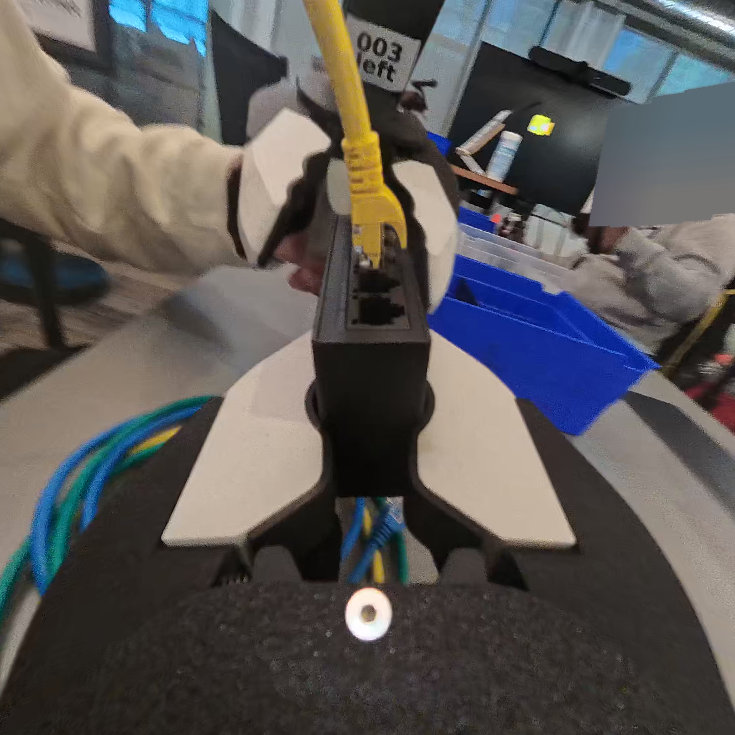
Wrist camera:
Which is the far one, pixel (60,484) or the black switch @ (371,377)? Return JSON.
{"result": "pixel (60,484)"}
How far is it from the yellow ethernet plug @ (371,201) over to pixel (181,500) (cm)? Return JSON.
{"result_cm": 7.5}
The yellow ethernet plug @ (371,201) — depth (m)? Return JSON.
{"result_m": 0.086}
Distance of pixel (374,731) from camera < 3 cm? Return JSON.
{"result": false}
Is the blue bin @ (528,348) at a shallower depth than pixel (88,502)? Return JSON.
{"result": false}
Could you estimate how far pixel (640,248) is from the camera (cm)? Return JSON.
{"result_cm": 98.2}
